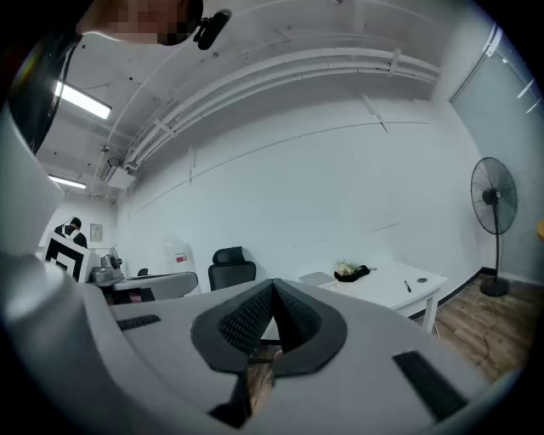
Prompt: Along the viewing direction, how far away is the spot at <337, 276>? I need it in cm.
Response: I'd say 91.8 centimeters.

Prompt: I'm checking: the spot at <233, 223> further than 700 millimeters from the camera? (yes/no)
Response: yes

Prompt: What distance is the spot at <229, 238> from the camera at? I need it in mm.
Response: Looks like 1316 millimeters.

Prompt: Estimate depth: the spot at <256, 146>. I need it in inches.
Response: Close to 53.9 inches.

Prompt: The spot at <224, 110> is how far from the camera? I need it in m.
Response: Maybe 1.629 meters.

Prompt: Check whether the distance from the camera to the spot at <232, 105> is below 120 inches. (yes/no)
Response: yes

